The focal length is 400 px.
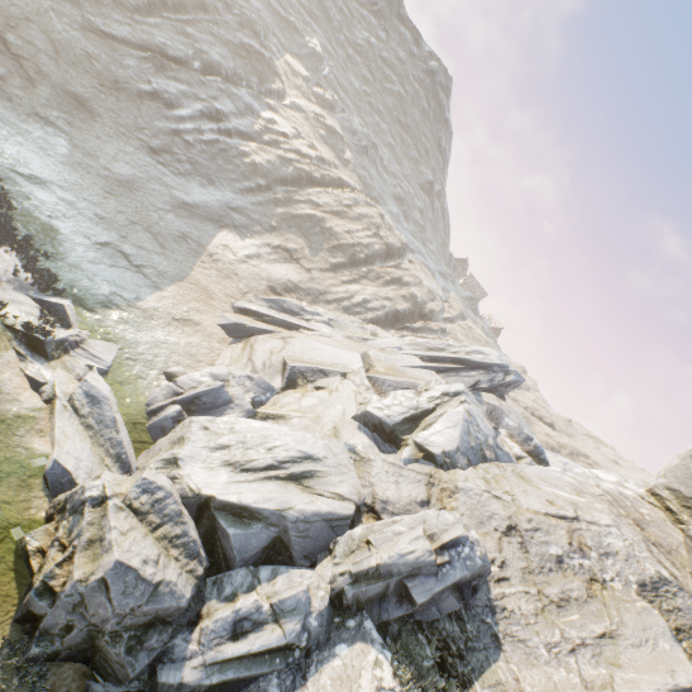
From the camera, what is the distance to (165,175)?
88.9ft

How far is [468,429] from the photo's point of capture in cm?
1619

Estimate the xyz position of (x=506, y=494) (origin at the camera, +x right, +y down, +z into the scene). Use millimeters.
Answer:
(5503, 5082, 13456)

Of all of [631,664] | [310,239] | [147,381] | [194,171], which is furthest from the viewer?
[310,239]

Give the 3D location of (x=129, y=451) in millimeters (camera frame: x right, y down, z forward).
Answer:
(-6670, 3274, 12457)

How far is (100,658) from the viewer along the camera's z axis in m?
7.87

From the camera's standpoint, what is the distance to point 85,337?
1504 cm

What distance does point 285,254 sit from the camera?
103ft

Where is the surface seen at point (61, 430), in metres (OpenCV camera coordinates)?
(-7.75, 2.34, 11.06)

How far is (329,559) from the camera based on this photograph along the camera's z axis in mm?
10481

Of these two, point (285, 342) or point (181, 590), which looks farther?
point (285, 342)

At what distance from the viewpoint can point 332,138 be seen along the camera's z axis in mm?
50957

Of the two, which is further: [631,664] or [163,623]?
[631,664]

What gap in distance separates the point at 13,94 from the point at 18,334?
1572 cm

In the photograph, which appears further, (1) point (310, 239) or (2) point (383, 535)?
(1) point (310, 239)

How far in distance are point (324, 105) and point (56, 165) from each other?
4292 centimetres

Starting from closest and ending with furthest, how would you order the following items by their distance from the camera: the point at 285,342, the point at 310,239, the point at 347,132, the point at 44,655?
the point at 44,655 < the point at 285,342 < the point at 310,239 < the point at 347,132

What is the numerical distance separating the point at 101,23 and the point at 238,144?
34.7 feet

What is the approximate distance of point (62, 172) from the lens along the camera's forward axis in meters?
20.8

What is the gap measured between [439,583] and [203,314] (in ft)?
57.0

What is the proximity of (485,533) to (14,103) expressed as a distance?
92.2ft

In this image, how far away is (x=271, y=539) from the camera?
10458mm

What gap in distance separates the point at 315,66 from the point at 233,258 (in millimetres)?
46318
